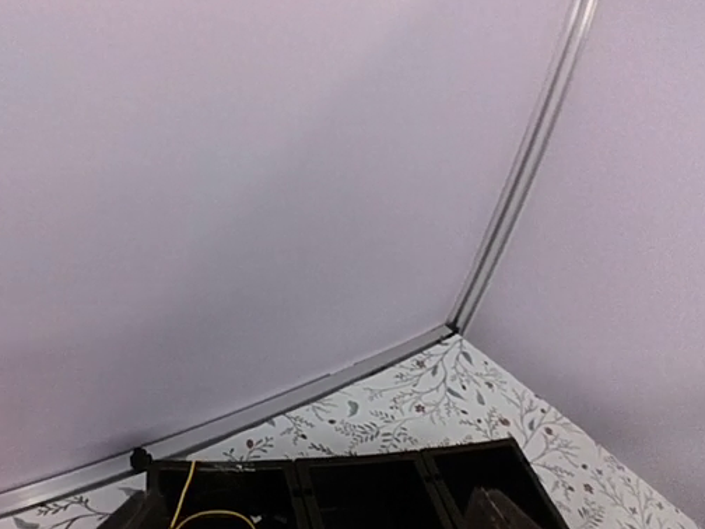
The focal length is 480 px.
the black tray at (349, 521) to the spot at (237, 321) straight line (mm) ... 221
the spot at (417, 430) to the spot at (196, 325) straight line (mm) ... 301
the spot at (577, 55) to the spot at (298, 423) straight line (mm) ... 627
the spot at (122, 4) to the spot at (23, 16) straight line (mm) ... 58
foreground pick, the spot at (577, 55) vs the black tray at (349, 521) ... black tray at (349, 521)
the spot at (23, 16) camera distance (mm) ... 185
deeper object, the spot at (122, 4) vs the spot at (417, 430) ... spot at (417, 430)
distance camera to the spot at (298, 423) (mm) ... 507
